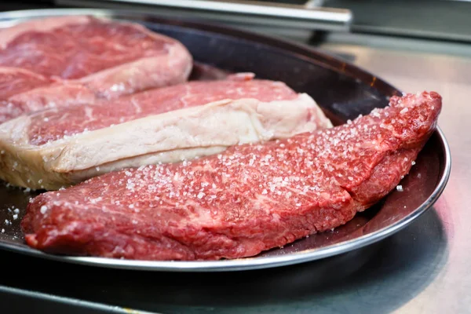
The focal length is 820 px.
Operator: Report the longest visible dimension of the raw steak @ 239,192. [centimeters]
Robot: 20.5
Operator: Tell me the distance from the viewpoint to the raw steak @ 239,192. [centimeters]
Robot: 40.8
